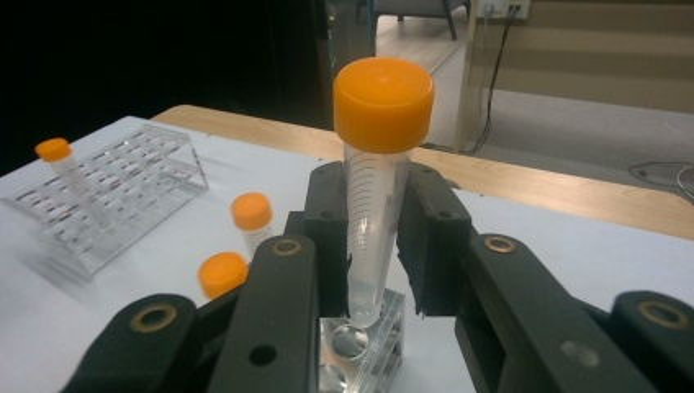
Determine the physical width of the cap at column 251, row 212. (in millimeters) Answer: 21 millimeters
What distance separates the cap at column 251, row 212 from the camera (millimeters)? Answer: 189 millimeters
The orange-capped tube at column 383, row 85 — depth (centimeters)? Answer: 6.6 centimeters
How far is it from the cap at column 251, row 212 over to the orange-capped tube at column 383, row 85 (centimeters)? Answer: 13.9 centimeters
